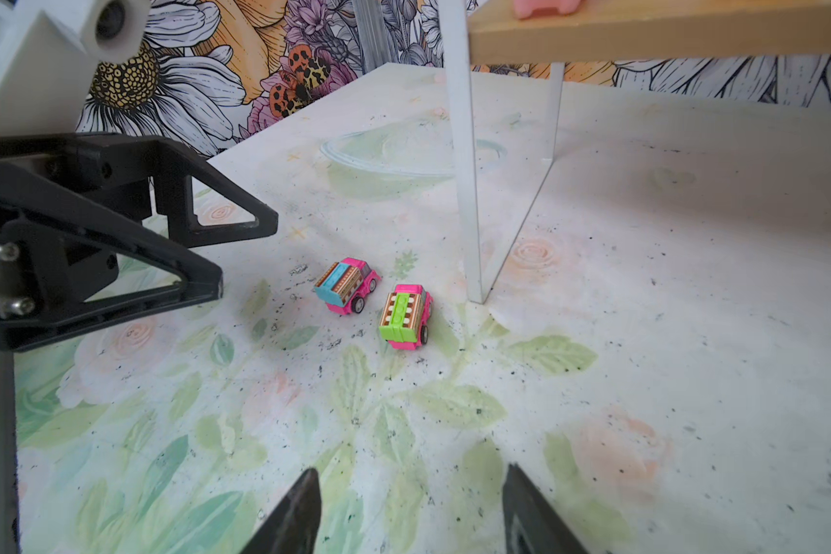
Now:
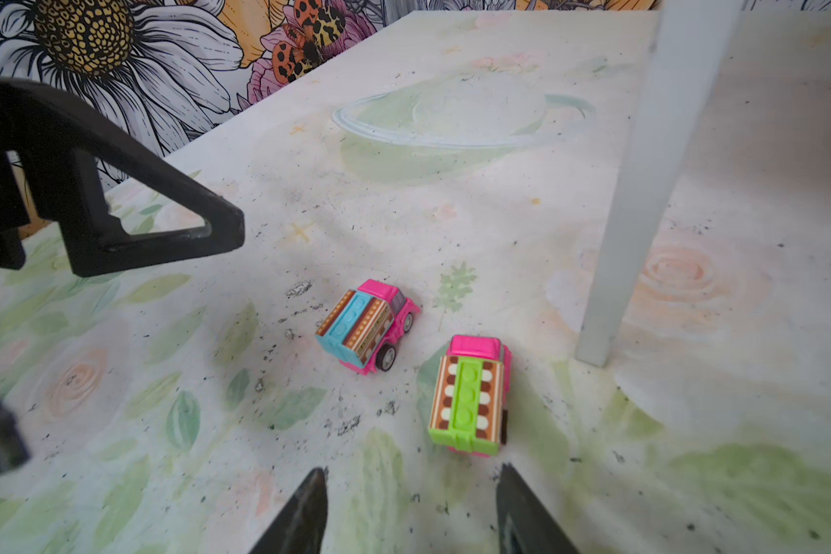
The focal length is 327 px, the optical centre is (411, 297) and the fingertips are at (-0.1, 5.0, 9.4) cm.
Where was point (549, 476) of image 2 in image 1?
[447, 358]
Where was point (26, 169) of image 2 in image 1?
[156, 186]
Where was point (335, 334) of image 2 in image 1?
[327, 285]
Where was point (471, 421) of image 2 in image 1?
[401, 320]
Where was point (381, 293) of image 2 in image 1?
[355, 264]
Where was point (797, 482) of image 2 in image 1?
[565, 349]
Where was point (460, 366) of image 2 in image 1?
[397, 296]
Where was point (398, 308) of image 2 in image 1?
[366, 274]
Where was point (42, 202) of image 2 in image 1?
[160, 205]
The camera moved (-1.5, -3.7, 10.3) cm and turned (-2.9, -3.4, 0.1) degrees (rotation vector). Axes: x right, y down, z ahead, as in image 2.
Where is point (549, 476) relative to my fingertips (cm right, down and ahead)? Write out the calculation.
Same point in image 1: (447, 358)
Lens distortion: small
Without the rotation = (447, 358) rotated by (2.9, 3.4, -0.1) degrees = (467, 341)
Disparity in y = 341 - 476 = -135 px
Pixels from centre = 341 - 297 = 44 px
Depth = (focal length * move down - pixels from centre * move ahead) / disparity = (327 * (-3.7) - 44 * 10.3) / (-135) = (-1209.9 - 453.2) / (-135) = -1663.1 / (-135) = 12.3 cm
Right of the camera ~ 5.2 cm
Down from the camera ~ 6.3 cm
From the fingertips = (right, down, depth) - fingertips = (5.2, 6.3, 12.3) - (-0.1, 5.0, 9.4) = (5.3, 1.3, 2.9) cm
Between the fingers? no
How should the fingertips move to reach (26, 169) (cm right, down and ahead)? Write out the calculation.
Same point in image 1: (156, 186)
Lens distortion: small
Without the rotation = (156, 186) rotated by (2.9, 3.4, -0.1) degrees = (181, 173)
Disparity in x = 181 - 26 = 155 px
Pixels from centre = 181 - 411 = -230 px
Depth = (focal length * move right - pixels from centre * move ahead) / disparity = (327 * (-1.5) - (-230) * 10.3) / 155 = (-490.5 - (-2369)) / 155 = 1878.5 / 155 = 12.1 cm
Right of the camera ~ -14.2 cm
Down from the camera ~ -4.5 cm
From the fingertips = (right, down, depth) - fingertips = (-14.2, -4.5, 12.1) - (-0.1, 5.0, 9.4) = (-14.1, -9.5, 2.7) cm
Between the fingers? no
